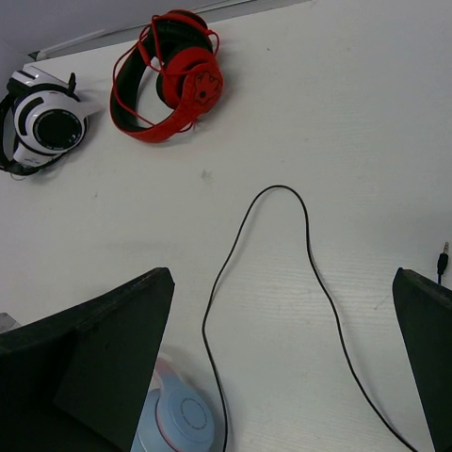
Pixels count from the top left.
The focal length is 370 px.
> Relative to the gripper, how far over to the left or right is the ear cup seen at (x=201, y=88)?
left 0.102 metres
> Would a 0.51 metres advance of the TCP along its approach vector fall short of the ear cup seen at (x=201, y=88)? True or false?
false
